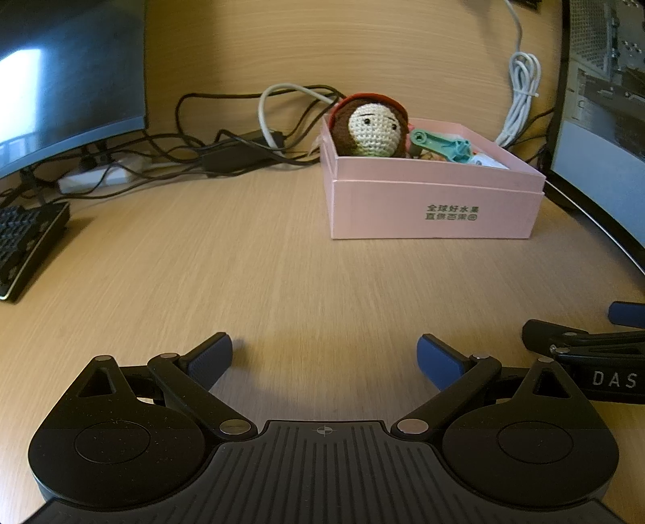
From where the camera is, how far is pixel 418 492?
4.2cm

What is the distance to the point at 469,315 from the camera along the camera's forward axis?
17.1cm

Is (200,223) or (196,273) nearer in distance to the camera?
(196,273)

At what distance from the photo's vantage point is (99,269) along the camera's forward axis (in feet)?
0.662

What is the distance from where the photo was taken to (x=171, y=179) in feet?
1.132

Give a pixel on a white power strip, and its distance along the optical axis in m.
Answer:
(95, 177), 0.340 m

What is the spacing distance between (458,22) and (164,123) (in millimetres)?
449

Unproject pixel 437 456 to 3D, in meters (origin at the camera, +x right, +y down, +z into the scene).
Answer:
(0.023, 0.040, 0.051)

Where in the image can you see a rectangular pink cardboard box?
(433, 204)

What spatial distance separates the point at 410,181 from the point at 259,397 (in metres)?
0.168

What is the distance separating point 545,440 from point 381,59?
424 mm

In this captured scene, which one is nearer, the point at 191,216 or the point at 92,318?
the point at 92,318

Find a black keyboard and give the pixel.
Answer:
(28, 246)

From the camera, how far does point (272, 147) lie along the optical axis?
0.324 metres

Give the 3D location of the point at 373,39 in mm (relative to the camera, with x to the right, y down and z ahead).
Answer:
(63, -298, 312)

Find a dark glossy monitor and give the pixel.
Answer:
(69, 81)

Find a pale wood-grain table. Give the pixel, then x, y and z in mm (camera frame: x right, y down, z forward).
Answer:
[250,282], at (-49, 12, 195)

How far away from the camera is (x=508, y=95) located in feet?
1.123

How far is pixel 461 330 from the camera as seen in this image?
162 millimetres

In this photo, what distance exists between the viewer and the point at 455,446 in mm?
52

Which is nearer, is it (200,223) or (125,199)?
(200,223)

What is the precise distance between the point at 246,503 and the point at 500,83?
509 millimetres
